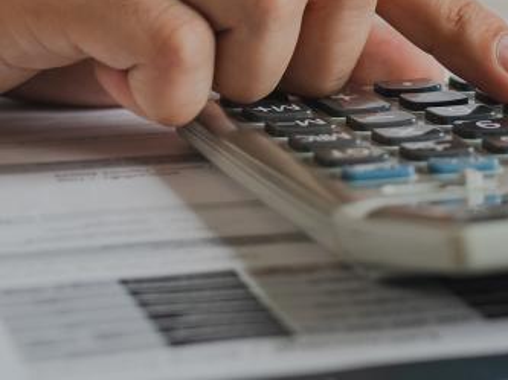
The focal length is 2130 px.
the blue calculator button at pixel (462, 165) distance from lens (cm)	43.7
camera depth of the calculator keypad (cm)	46.1
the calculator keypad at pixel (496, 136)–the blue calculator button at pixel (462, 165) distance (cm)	2.5
